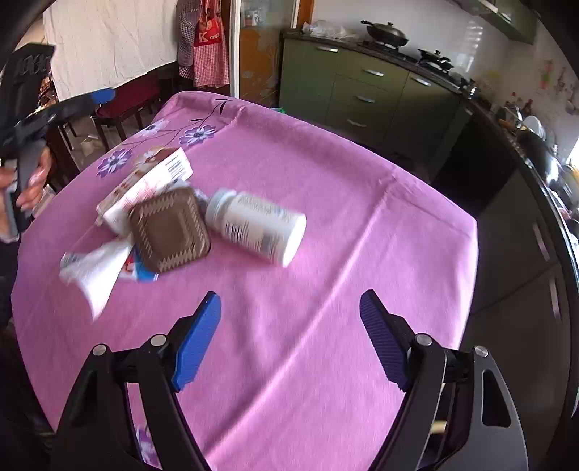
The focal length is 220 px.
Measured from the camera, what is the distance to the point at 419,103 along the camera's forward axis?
1.090 m

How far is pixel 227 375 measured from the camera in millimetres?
146

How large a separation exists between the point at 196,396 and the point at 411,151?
1799 mm

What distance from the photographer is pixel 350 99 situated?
1.304 meters

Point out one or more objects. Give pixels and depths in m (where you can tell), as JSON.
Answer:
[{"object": "white bottle", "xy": [256, 226], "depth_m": 0.172}, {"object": "counter", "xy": [392, 53]}]

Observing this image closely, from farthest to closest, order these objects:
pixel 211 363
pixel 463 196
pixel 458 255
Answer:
pixel 463 196 > pixel 458 255 > pixel 211 363

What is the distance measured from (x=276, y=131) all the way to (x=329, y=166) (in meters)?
0.100

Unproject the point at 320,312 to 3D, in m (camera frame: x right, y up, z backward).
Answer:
(0.028, -0.062, -0.180)

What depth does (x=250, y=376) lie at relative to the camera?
0.147m

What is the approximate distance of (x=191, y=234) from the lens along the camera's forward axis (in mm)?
171

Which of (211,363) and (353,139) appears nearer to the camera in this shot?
(211,363)

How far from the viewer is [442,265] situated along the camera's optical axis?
207mm

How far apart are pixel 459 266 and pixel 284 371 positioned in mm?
222

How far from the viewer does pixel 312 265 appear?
204mm

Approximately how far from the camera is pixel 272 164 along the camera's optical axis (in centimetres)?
27.9

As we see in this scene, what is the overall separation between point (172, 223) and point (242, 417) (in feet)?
0.539

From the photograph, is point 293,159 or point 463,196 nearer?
point 293,159

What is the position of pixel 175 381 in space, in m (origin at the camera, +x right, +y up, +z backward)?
(-0.036, -0.046, -0.055)
